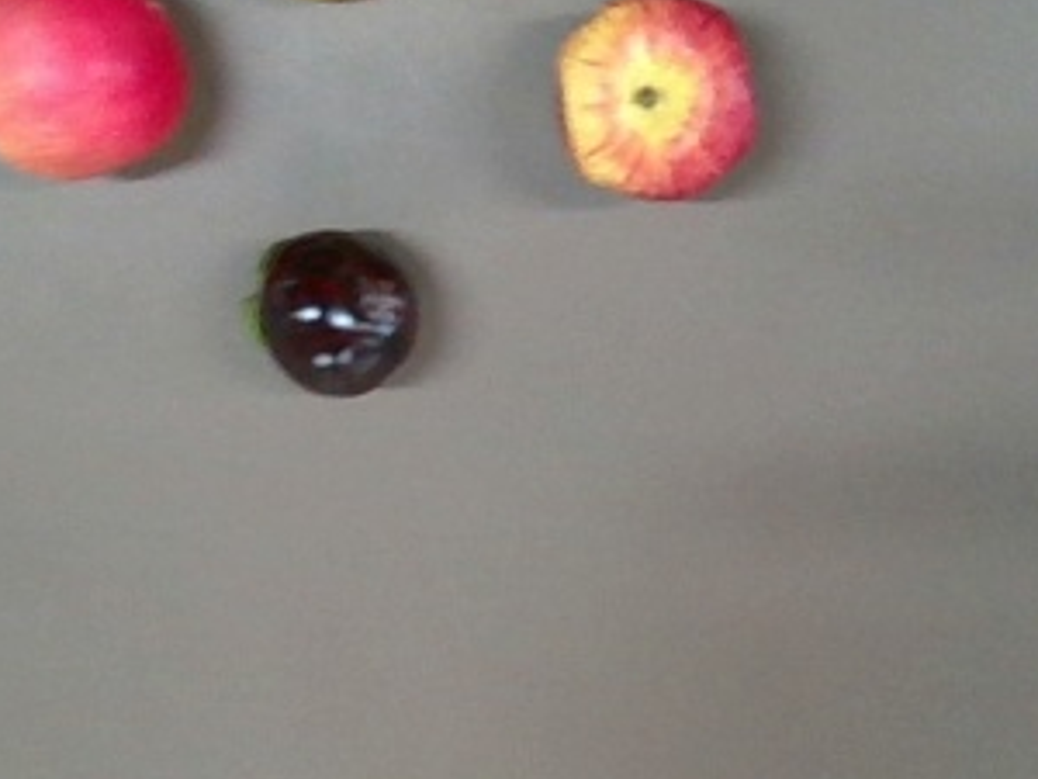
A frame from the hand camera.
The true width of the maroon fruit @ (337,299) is 6.1 cm.
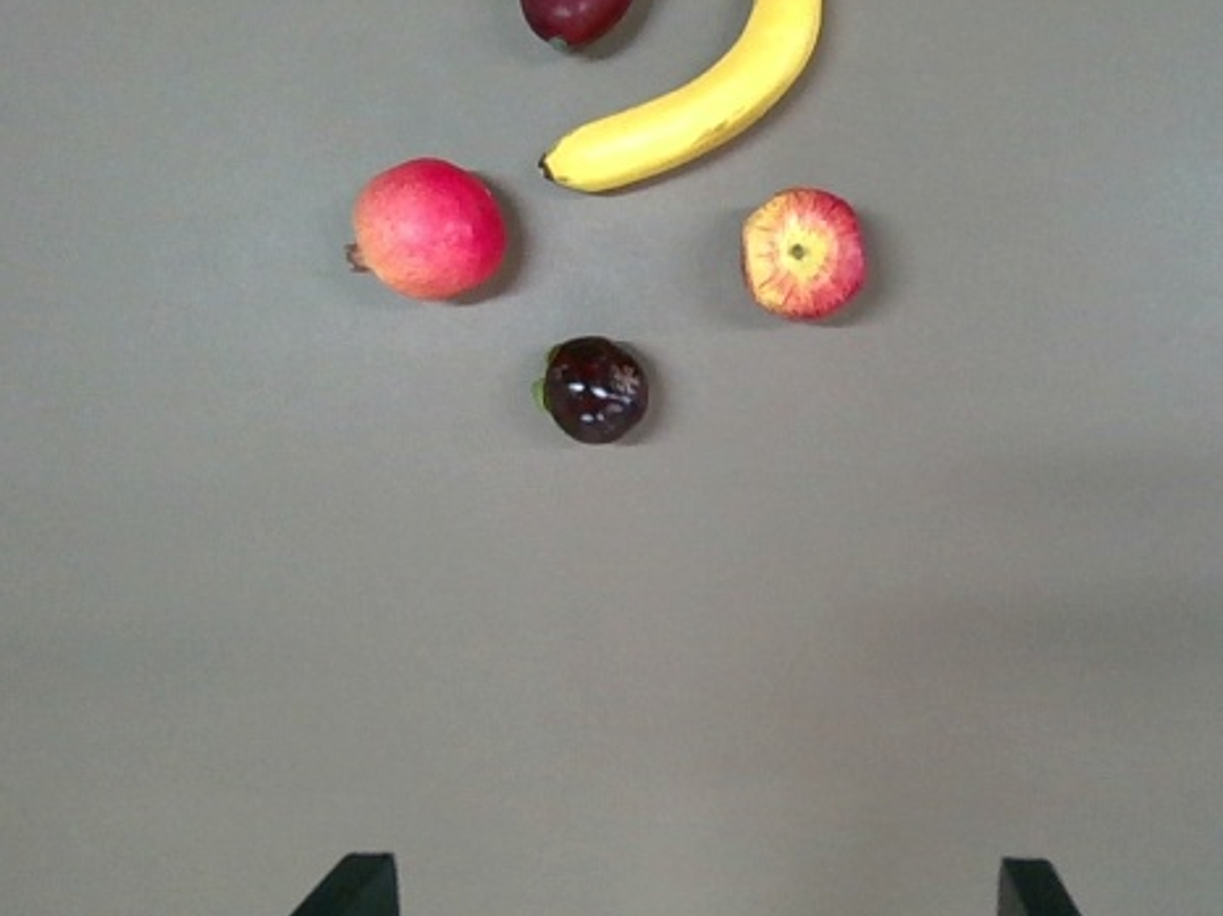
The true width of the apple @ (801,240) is 6.2 cm.
